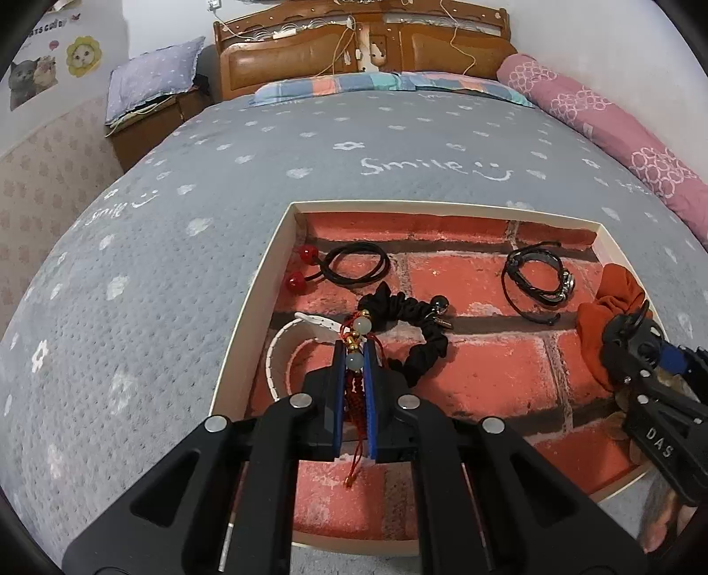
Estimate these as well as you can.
Report the depth value at the shallow cream tray at (248, 309). Measure in inches.
6.3 in
Tell me the distance from the viewpoint to the spot at (317, 241). Measure in inches.
9.6 in
Which one is farther, camera-wise: the black scrunchie at (423, 323) or the spot at (541, 99)?
the spot at (541, 99)
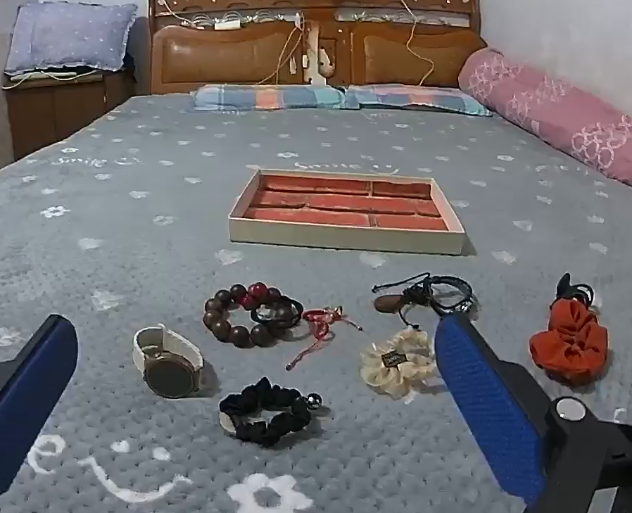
Report the depth value at the watch at (167, 361). Measure in inches.
13.0 in
Tell me the distance from the viewpoint to the orange scrunchie at (571, 345). Measure in inches.
14.0 in
Which one is farther, camera-wise: the cream scrunchie at (396, 361) or the wooden headboard at (310, 44)?
the wooden headboard
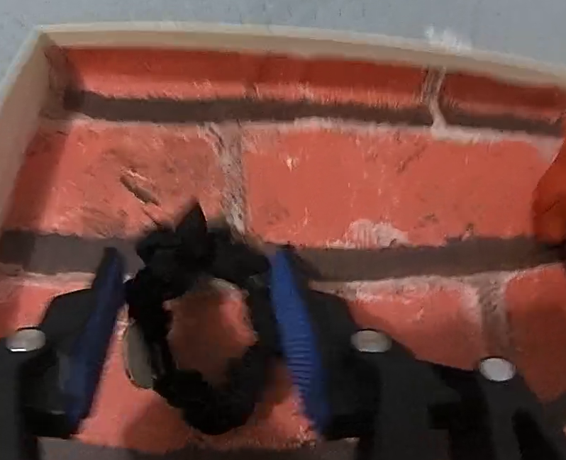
Report the depth value at the spot at (154, 439). Measure in inches.
5.0 in
Tell me the distance from the viewpoint to the spot at (423, 295). Measure in inches.
6.7 in
Which one is farther, camera-wise: the spot at (305, 441) or the spot at (237, 194)?
the spot at (237, 194)
